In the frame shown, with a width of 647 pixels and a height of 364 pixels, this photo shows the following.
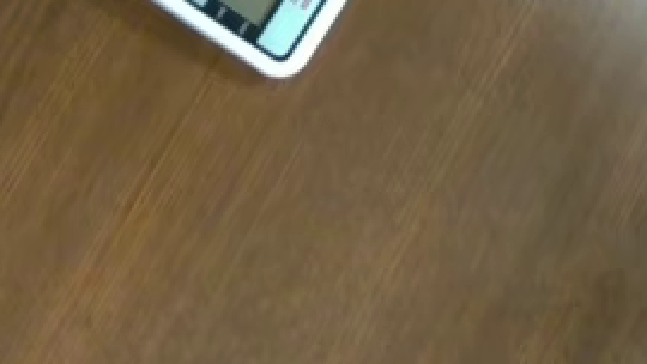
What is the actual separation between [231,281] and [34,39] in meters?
0.126

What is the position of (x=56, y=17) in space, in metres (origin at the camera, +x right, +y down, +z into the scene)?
(-0.110, -0.067, 0.310)

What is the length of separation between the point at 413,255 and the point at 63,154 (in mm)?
147

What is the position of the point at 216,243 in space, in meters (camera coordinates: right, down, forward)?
(-0.043, 0.024, 0.318)

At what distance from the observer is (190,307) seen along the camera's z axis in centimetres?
31.7

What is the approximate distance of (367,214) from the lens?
322 millimetres

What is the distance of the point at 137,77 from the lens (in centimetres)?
31.3

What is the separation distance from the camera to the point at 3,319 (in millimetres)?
311

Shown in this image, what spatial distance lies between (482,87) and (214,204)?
0.397ft

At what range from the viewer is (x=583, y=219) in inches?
13.00

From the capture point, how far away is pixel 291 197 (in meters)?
0.320

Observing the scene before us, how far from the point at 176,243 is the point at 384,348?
0.308 feet

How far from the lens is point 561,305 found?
1.083ft

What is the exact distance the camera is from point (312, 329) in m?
0.322

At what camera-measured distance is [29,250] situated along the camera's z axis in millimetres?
312

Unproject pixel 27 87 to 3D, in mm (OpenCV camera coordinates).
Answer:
(-120, -39, 310)

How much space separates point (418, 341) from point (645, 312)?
0.096 m
